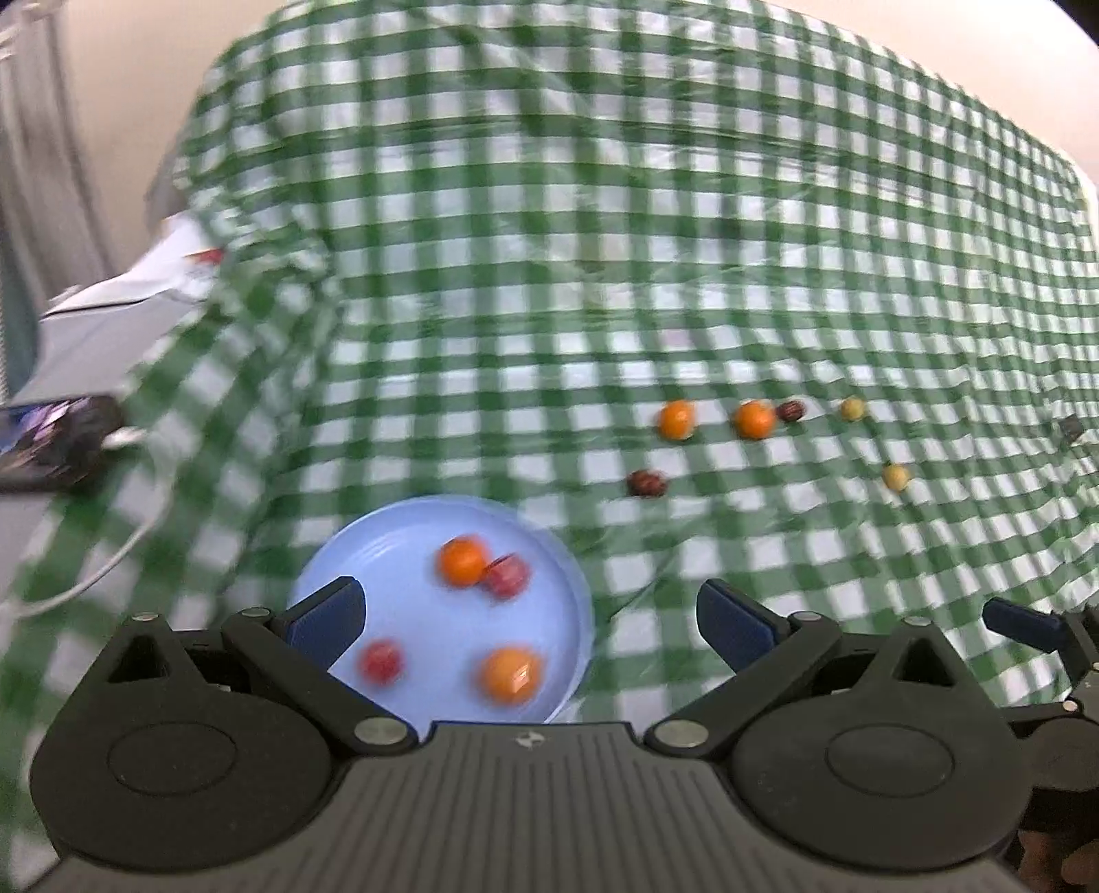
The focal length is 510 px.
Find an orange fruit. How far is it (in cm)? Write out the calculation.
Pixel: (463, 559)
Opposite edges: (437, 561), (488, 561)
Apparent size = 488 - 437 = 51 px
Actual size ≈ 3.5 cm
Depth = focal length × actual size / apparent size = 510 × 3.5 / 51 = 35.0 cm
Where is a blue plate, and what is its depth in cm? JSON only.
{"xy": [444, 628], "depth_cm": 32.9}
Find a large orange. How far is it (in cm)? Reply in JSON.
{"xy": [753, 420], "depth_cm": 45.7}
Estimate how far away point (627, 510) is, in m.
0.407
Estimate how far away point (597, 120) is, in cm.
48.0
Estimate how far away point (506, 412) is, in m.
0.480
